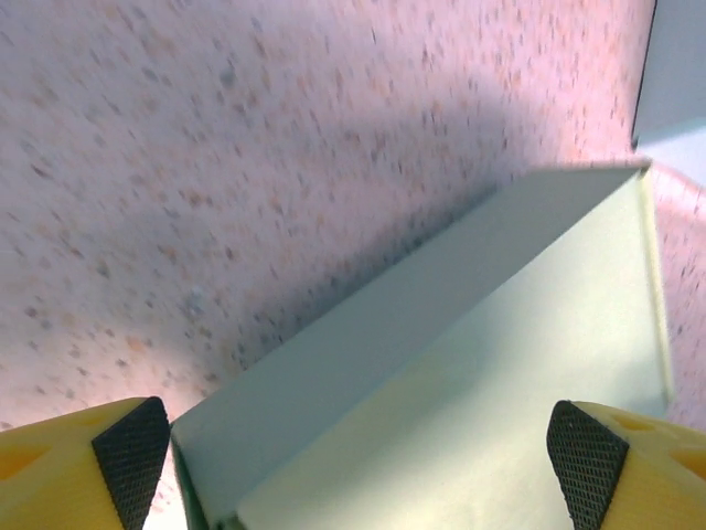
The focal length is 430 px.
Along the tool axis, the box at <400, 414> sits beyond the tool tip by 9 mm.
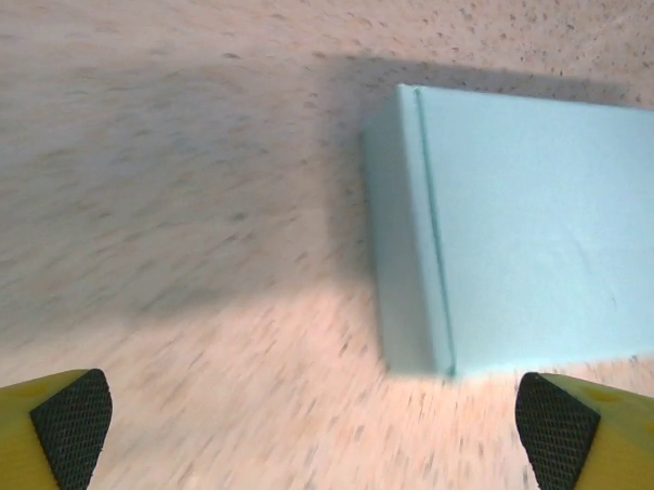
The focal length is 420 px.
Along the tool axis, the pale blue box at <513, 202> sits beyond the tool tip by 76 mm.
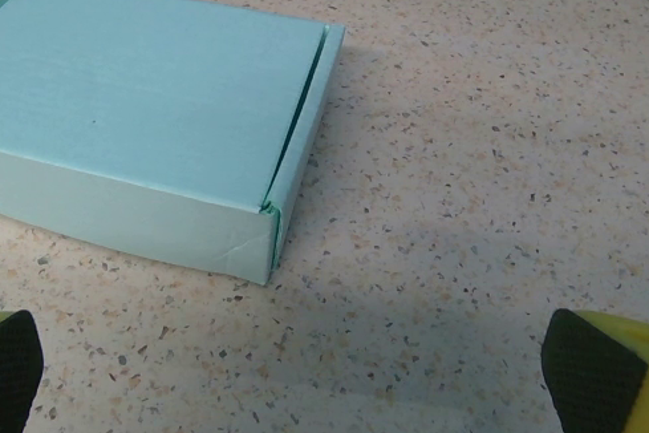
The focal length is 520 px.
Along the tool axis, the light blue cardboard box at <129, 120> sits beyond the tool tip by 100 mm.
